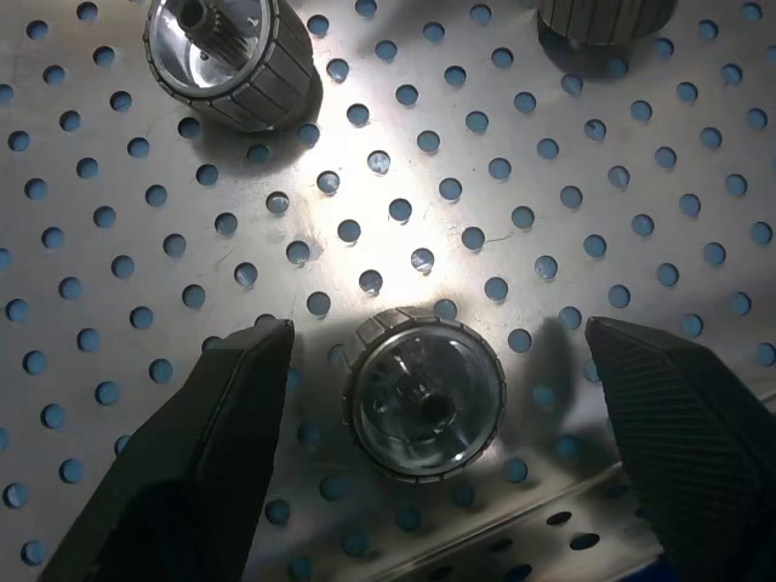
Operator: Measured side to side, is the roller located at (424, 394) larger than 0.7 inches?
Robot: yes
